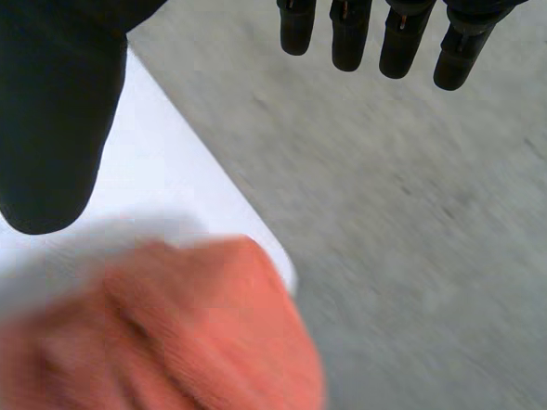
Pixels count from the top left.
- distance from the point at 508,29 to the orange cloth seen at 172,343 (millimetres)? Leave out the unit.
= 549
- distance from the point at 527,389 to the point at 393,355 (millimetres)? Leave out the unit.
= 225
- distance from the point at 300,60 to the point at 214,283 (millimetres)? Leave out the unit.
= 389
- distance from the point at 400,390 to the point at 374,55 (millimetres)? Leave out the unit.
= 556
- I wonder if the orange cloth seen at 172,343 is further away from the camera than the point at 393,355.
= Nope.
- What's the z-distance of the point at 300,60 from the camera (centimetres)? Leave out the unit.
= 51.5
